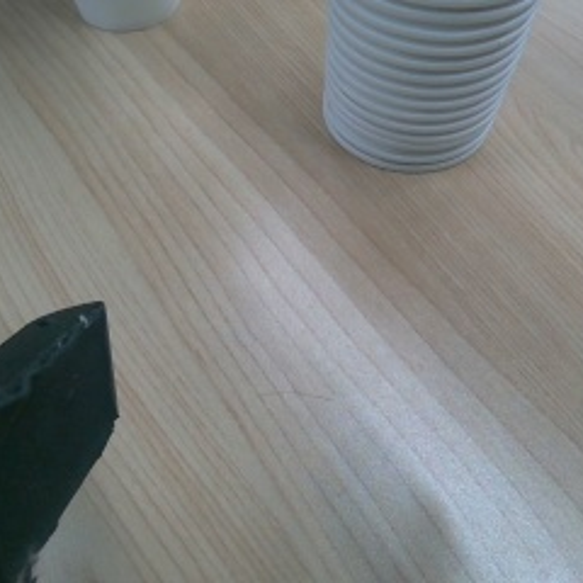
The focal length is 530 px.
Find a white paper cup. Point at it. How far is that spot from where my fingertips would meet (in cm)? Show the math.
Where the fingertips would meet: pixel (349, 321), depth ~ 11.2 cm
White paper cup: pixel (423, 54), depth ~ 16.7 cm
Ahead = object depth - fingertip depth = 16.7 - 11.2 = 5.5 cm
Right of the fingertips ~ 2.8 cm
Down from the fingertips ~ -8.2 cm
Total distance = sqrt(ahead**2 + right**2 + down**2) = sqrt(5.5**2 + 2.8**2 + (-8.2)**2) = 10.3 cm
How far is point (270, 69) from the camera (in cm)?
24.5
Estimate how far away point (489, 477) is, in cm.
15.4
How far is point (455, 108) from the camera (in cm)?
18.6
